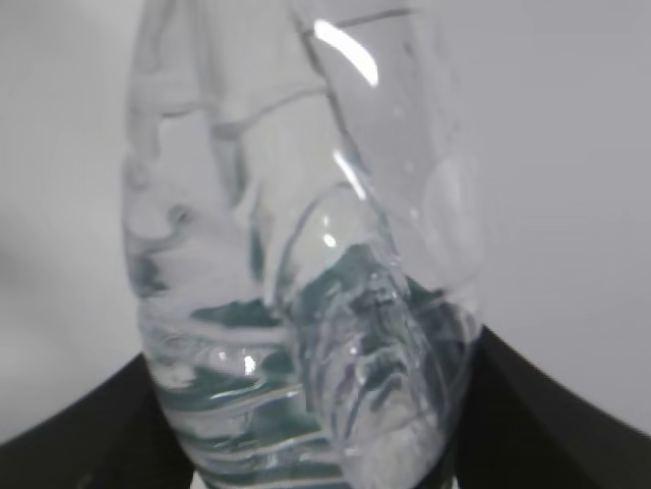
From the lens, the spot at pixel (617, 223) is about 33.1 centimetres away.
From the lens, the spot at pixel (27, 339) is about 20.0 centimetres away.
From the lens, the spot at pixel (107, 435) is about 6.9 centimetres away.
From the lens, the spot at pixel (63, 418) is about 7.4 centimetres away.
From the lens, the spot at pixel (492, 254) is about 34.9 centimetres away.
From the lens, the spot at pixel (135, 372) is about 8.7 centimetres away.
